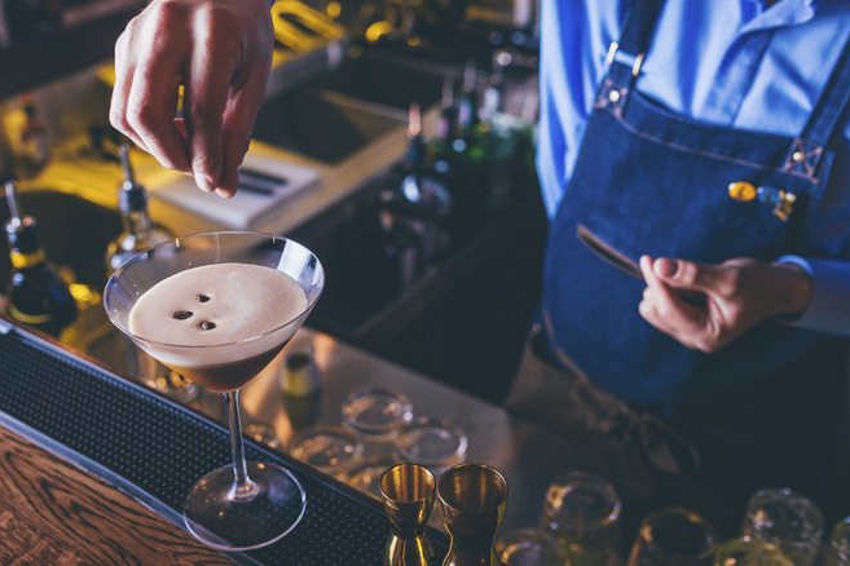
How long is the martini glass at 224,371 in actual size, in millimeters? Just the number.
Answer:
176
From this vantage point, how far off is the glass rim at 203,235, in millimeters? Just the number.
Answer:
591
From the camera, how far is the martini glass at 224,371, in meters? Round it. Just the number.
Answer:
0.53
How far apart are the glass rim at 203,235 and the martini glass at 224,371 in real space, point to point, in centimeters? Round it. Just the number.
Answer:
10
